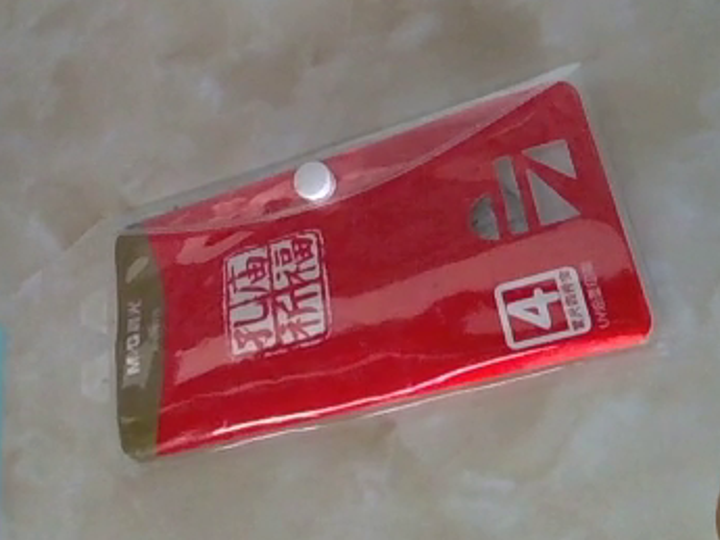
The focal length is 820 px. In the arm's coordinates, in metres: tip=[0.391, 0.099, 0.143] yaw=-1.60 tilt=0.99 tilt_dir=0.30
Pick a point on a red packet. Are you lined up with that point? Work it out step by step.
Red packet: pixel (378, 301)
Going straight down, the gripper lands at: (561, 534)
Offset right in the picture ≈ -0.041 m
Offset up in the picture ≈ 0.062 m
Picture right, in the arm's axes = (cos(yaw), sin(yaw)) = (cos(-1.60), sin(-1.60)) = (-0.029, -1.000)
Picture up, in the arm's axes = (-sin(yaw), cos(yaw)) = (1.000, -0.029)
Move = offset right × picture right + offset up × picture up = -0.041 × (-0.029, -1.000) + 0.062 × (1.000, -0.029) = (0.063, 0.039) m
New position = tip + move = (0.391, 0.099) + (0.063, 0.039) = (0.454, 0.138) m
Distance to move = √(0.063² + 0.039²) = 0.074 m
Lined up (within 0.02 m)? 0.074 ≥ 0.02, so no
